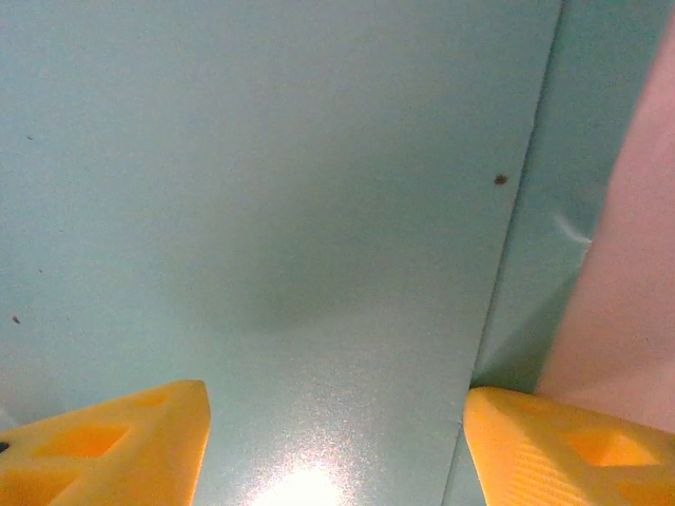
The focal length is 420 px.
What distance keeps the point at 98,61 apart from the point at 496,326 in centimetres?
9.5

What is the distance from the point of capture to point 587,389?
7.8 cm

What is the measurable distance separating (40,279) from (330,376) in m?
0.103

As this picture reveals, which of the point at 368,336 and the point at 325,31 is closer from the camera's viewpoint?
the point at 325,31

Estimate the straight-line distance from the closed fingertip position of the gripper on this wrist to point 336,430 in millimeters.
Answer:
23

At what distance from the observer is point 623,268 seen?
0.212 ft

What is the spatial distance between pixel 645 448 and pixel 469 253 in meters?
0.040

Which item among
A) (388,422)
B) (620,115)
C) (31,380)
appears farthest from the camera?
(31,380)

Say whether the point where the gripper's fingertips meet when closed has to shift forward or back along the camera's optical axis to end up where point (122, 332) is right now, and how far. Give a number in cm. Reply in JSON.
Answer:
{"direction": "forward", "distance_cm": 3.4}

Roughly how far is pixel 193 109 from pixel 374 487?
110mm

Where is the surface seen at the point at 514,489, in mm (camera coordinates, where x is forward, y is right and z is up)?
(74, 32, -42)

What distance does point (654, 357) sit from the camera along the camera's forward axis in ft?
0.229

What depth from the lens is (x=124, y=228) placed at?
0.105 meters

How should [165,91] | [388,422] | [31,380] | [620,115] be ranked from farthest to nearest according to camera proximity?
1. [31,380]
2. [388,422]
3. [165,91]
4. [620,115]

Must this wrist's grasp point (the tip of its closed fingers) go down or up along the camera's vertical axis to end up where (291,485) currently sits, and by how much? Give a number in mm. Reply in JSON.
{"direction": "down", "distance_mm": 43}

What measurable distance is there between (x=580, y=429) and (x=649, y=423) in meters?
0.017

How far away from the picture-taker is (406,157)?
0.226 feet

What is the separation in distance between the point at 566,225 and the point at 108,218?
0.339 feet

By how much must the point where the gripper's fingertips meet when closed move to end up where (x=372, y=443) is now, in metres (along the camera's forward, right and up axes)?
(0.015, 0.008, -0.016)

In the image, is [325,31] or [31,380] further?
[31,380]

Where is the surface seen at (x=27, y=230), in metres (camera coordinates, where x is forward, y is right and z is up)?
(0.123, -0.092, 0.007)

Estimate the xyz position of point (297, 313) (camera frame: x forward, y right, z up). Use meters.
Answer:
(0.095, -0.009, -0.014)

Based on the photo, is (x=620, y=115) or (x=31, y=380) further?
(x=31, y=380)

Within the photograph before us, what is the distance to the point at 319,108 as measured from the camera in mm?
71

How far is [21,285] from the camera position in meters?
0.141

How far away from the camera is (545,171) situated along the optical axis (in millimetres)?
62

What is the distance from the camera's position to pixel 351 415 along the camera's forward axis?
106 mm
